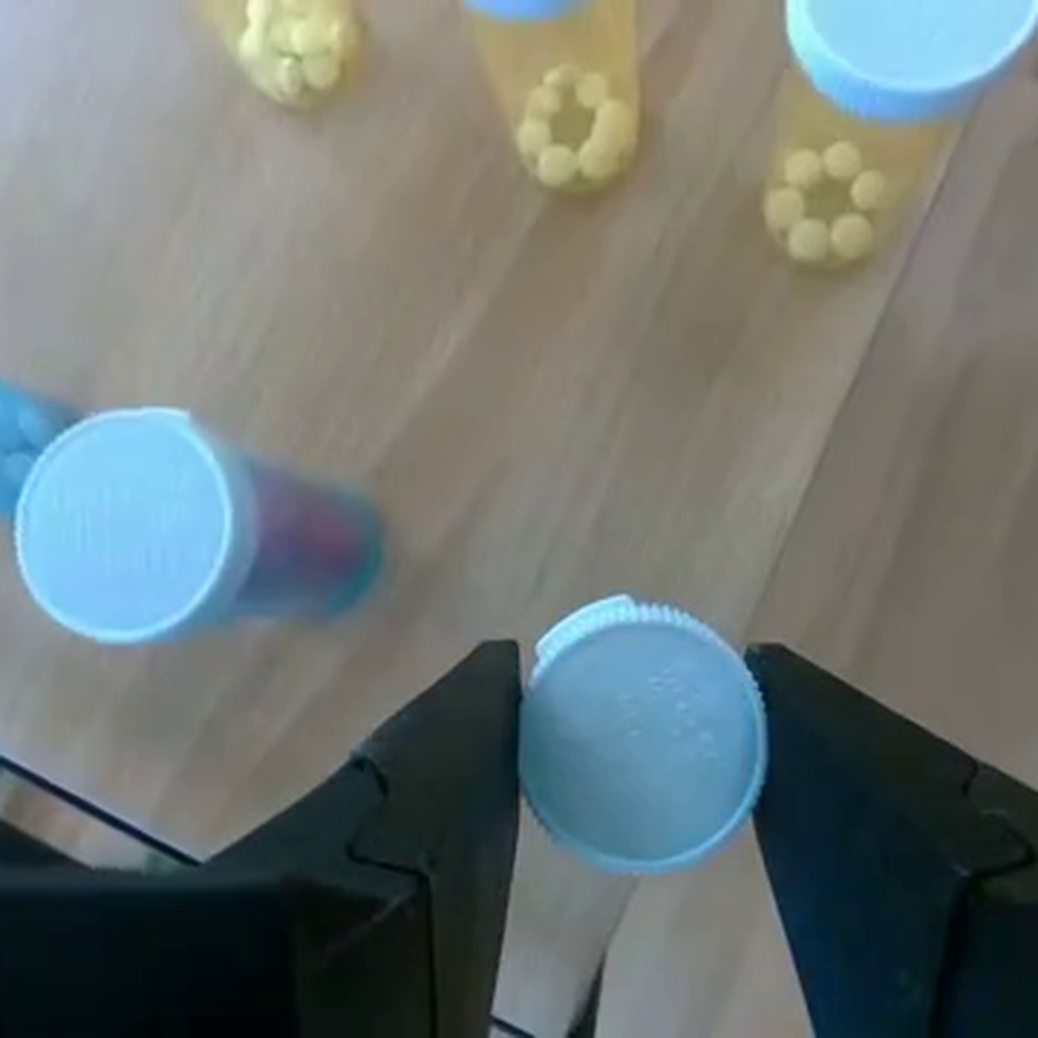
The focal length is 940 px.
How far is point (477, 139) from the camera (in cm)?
16.3
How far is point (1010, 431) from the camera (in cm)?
29.0
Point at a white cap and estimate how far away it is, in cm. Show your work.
Position in the image: (644, 725)
Endpoints: (642, 604), (642, 872)
Apparent size = 872 - 604 = 268 px
True size ≈ 2.7 cm
Distance from the camera = focal length · true size / apparent size = 940 · 2.7 / 268 = 9.5 cm
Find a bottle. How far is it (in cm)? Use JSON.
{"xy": [560, 44], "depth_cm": 12.4}
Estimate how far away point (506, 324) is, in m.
0.161
